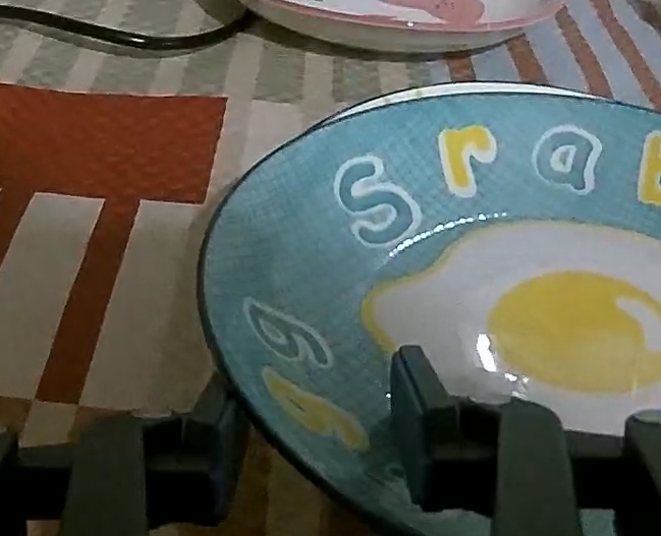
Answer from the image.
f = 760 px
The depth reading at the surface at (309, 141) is 219 mm.
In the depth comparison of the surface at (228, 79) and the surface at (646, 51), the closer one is the surface at (228, 79).
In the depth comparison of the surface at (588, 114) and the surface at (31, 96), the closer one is the surface at (588, 114).
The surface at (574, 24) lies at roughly 396 mm from the camera.
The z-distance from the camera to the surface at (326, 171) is 220 mm.
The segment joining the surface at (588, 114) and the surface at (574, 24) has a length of 178 mm.
